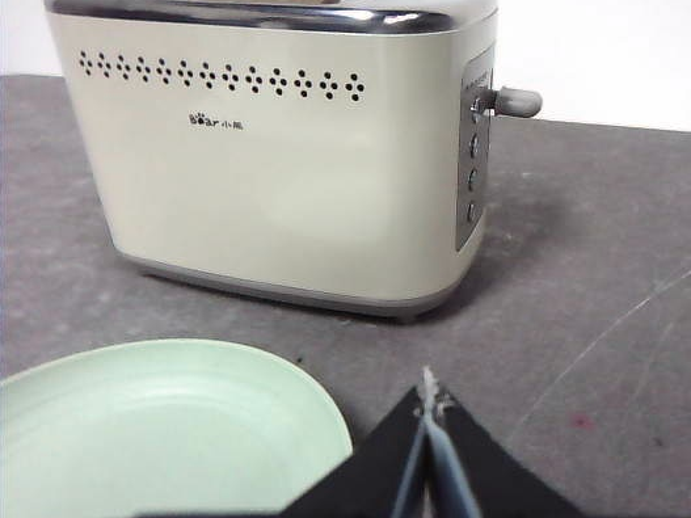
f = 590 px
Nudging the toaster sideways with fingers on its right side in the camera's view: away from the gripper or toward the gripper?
Away from the gripper

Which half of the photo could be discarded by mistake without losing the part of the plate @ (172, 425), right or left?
Right

